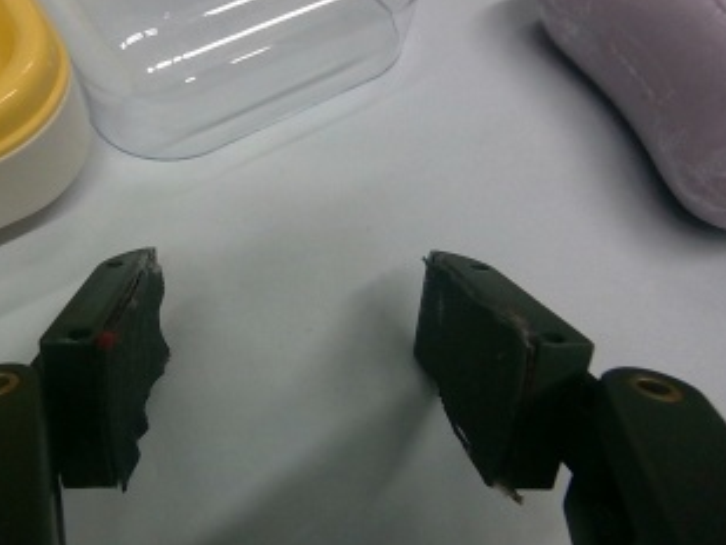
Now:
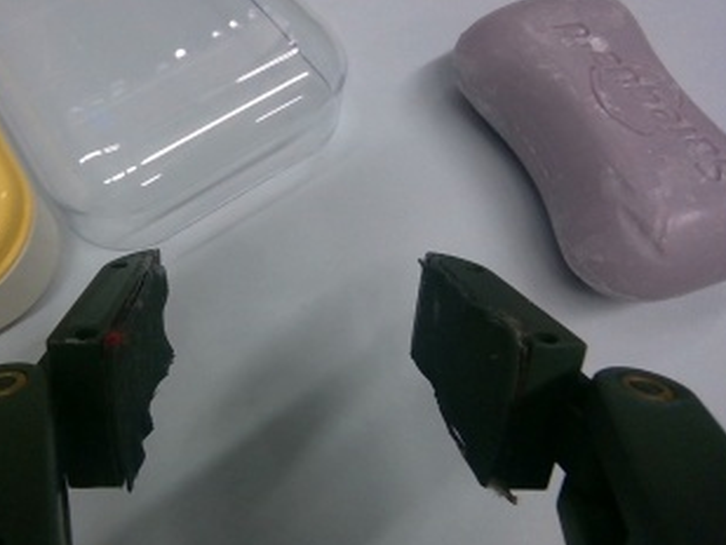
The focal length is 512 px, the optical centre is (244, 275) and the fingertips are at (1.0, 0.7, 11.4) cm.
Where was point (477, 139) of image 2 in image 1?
[555, 74]
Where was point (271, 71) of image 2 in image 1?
out of view
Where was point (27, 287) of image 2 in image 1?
[48, 170]
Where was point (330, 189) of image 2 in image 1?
[394, 114]
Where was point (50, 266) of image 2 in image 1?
[78, 159]
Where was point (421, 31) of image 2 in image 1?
out of view
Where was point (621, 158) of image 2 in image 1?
out of view
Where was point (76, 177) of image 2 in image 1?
[112, 58]
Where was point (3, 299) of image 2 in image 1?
[19, 176]
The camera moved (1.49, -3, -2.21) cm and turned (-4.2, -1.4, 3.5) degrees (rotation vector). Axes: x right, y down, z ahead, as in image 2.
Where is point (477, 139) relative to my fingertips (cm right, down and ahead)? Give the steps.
In image 1: (555, 74)
Lens distortion: small
With the camera's turn undone = (555, 74) rotated by (4.2, 1.4, -3.5) degrees = (569, 6)
Disparity in y = 6 - 139 = -133 px
Pixels from centre = 6 - 275 = -269 px
Depth = (focal length * move down - pixels from centre * move ahead) / disparity = (512 * (-3) - (-269) * (-2.21)) / (-133) = (-1536 - 594.49) / (-133) = -2130.49 / (-133) = 16.0 cm
Right of the camera = (x - centre x) * depth / focal length = (477 - 244) * 16.0 / 512 = 7.3 cm
Down from the camera = (y - centre y) * depth / focal length = (139 - 275) * 16.0 / 512 = -4.2 cm
Offset = (right, down, depth) - fingertips = (7.3, -4.2, 16.0) - (1.0, 0.7, 11.4) = (6.3, -4.9, 4.6) cm
Between the fingers? no
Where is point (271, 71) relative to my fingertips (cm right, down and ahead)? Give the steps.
In image 1: out of view, so can't triangulate
Estimated depth: about 17.1 cm
Right of the camera = (x - centre x) * depth / focal length = (271 - 244) * 17.1 / 512 = 0.9 cm
Down from the camera = (y - centre y) * depth / focal length = (71 - 275) * 17.1 / 512 = -6.8 cm
Offset = (right, down, depth) - fingertips = (0.9, -6.8, 17.1) - (1.0, 0.7, 11.4) = (-0.1, -7.5, 5.7) cm
Between the fingers? no
